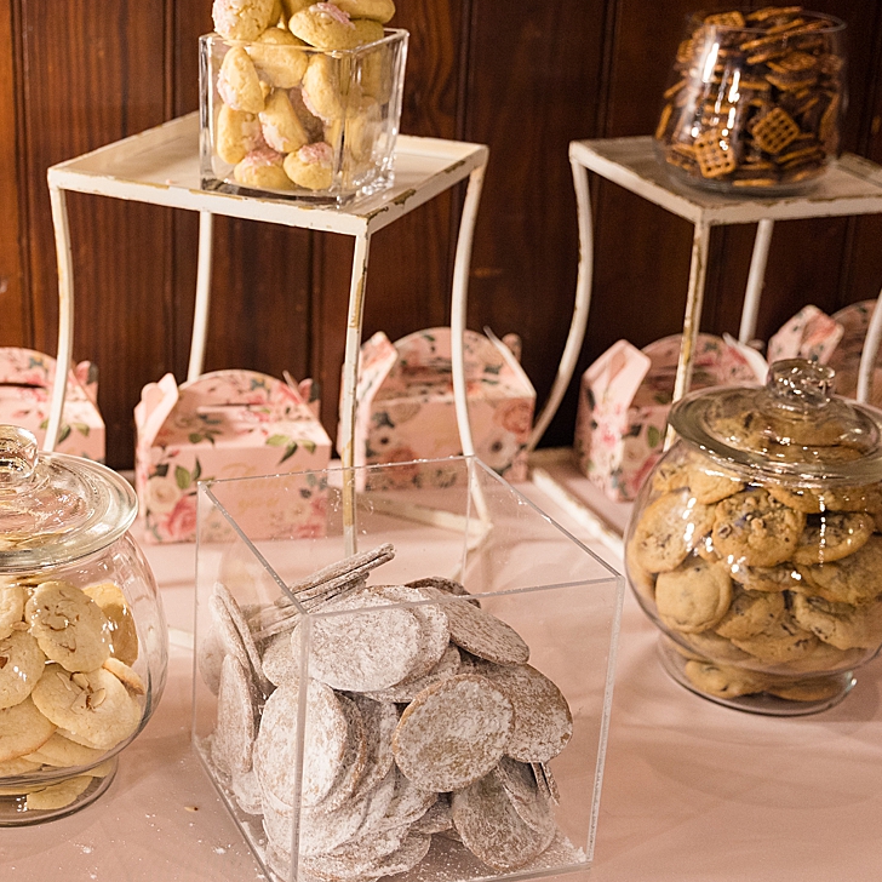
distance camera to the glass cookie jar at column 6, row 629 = 143.9 cm.
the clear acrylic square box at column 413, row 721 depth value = 140.5 cm.
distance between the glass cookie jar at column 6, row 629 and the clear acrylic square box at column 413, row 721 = 25.3 cm.
